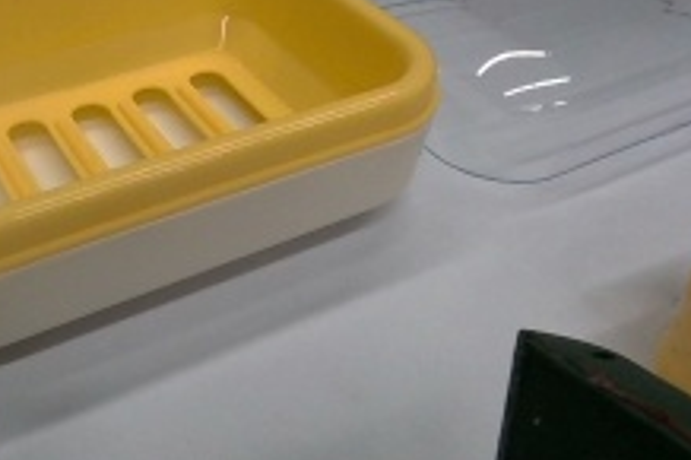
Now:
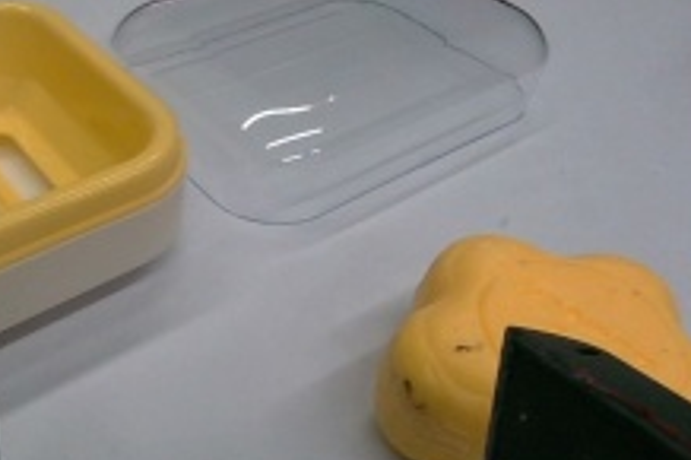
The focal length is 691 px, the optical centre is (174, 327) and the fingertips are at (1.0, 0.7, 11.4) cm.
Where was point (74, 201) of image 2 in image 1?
[303, 131]
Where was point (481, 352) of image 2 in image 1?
out of view
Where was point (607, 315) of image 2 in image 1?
out of view
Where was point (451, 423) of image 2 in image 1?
out of view
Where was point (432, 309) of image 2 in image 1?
out of view
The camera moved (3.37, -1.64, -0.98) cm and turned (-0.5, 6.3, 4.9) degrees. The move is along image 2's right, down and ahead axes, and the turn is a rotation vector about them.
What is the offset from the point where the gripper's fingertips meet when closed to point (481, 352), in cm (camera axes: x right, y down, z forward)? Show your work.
In image 1: out of view, so can't triangulate
Estimated depth ≈ 12.5 cm
Right of the camera = (x − centre x) × depth / focal length = (481 − 174) × 12.5 / 691 = 5.6 cm
Down from the camera = (y − centre y) × depth / focal length = (352 − 327) × 12.5 / 691 = 0.5 cm
Offset = (right, down, depth) − fingertips = (5.6, 0.5, 12.5) − (1.0, 0.7, 11.4) = (4.6, -0.2, 1.1) cm
Is that point where the fingertips would close? maybe
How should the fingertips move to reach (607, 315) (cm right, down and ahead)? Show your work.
In image 1: out of view, so can't triangulate
Estimated depth ≈ 13.1 cm
Right of the camera = (x − centre x) × depth / focal length = (607 − 174) × 13.1 / 691 = 8.2 cm
Down from the camera = (y − centre y) × depth / focal length = (315 − 327) × 13.1 / 691 = -0.2 cm
Offset = (right, down, depth) − fingertips = (8.2, -0.2, 13.1) − (1.0, 0.7, 11.4) = (7.2, -0.9, 1.7) cm
Is that point where the fingertips would close? no
